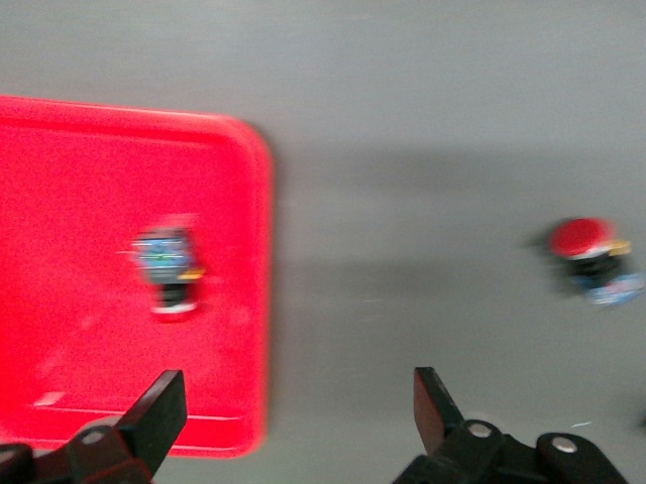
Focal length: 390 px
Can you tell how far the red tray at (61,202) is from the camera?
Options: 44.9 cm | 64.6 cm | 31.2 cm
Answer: 31.2 cm
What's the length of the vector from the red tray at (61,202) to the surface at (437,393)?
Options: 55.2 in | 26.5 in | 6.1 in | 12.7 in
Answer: 12.7 in
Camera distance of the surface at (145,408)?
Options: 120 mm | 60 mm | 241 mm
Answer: 120 mm
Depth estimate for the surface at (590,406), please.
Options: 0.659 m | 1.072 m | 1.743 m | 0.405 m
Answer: 0.405 m
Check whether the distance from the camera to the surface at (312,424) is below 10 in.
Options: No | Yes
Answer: No
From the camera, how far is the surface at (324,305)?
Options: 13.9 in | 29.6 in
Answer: 13.9 in
